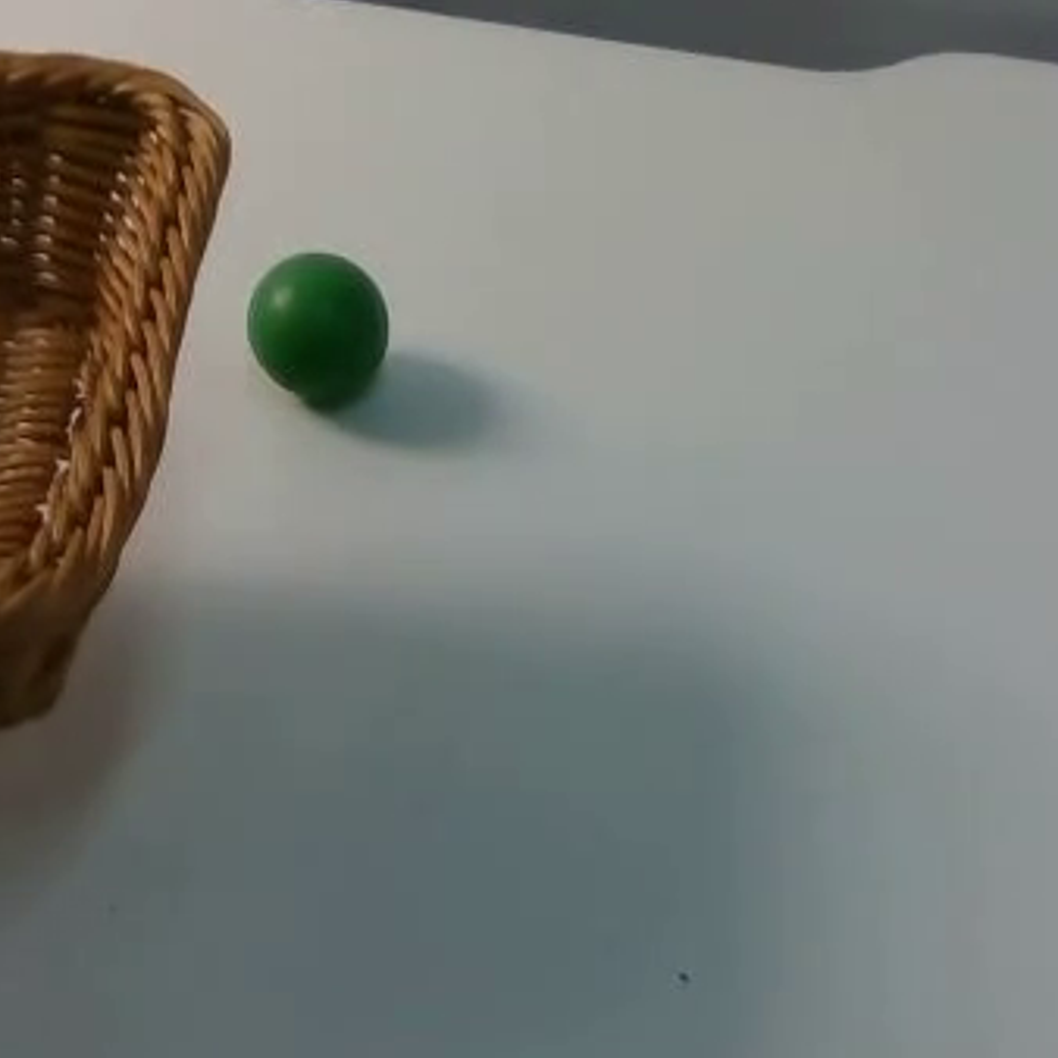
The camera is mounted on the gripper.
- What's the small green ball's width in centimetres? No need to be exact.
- 4 cm
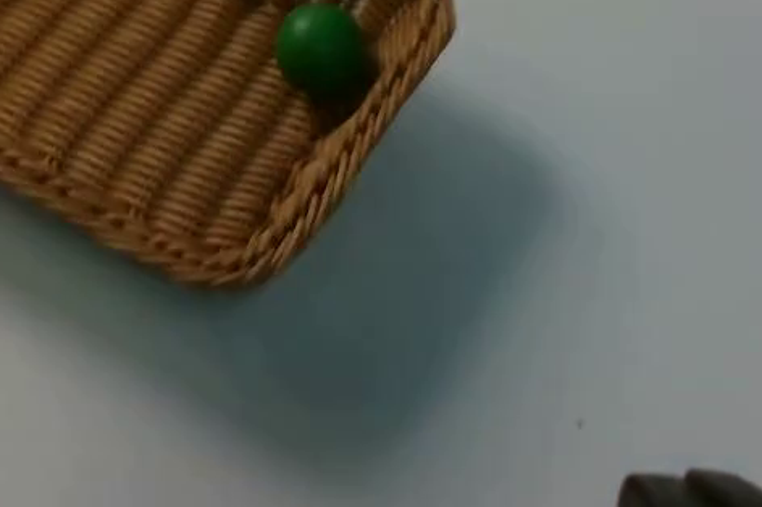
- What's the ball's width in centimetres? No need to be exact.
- 4 cm
